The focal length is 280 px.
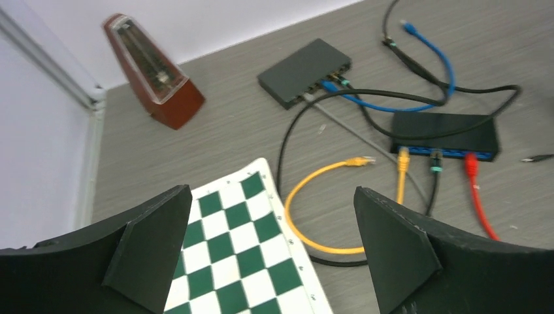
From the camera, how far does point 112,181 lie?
51.6cm

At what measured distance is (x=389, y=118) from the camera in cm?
47.2

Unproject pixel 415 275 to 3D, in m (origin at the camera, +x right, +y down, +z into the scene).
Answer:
(0.042, 0.036, 0.085)

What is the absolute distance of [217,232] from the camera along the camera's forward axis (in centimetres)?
42.0

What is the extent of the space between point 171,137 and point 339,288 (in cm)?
39.9

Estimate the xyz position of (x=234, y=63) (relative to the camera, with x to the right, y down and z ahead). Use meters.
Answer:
(-0.097, -0.213, 0.634)

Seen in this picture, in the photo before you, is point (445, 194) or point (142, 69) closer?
point (445, 194)

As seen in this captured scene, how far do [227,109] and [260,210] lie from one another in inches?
9.14

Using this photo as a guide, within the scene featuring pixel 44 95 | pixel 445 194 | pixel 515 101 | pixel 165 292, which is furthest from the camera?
pixel 44 95

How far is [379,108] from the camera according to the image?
461 mm

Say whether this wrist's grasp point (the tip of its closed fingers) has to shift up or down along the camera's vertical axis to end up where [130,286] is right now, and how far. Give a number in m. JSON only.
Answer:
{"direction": "down", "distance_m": 0.022}

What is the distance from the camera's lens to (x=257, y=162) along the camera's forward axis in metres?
0.47

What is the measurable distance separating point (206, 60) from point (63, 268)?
2.174 feet

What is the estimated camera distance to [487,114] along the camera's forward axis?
440mm

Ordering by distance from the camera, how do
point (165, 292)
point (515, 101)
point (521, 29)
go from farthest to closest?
point (521, 29)
point (515, 101)
point (165, 292)

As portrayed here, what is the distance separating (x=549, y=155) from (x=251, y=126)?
445mm

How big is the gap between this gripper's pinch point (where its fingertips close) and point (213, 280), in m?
0.29

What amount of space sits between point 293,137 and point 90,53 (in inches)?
19.89

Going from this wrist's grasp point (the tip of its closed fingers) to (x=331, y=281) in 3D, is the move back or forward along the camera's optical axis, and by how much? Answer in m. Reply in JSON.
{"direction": "forward", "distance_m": 0.205}

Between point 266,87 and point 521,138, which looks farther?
point 266,87

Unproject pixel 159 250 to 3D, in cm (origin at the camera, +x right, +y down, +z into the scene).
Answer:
(-4.6, 3.6, 11.0)

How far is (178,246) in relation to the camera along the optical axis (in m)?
0.13

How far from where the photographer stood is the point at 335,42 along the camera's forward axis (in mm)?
605

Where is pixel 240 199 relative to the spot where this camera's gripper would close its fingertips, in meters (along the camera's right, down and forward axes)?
(-0.054, 0.046, 0.293)

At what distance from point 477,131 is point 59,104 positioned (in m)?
0.78

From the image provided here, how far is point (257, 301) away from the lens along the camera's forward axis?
0.36 meters

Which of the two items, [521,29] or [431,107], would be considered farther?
[521,29]
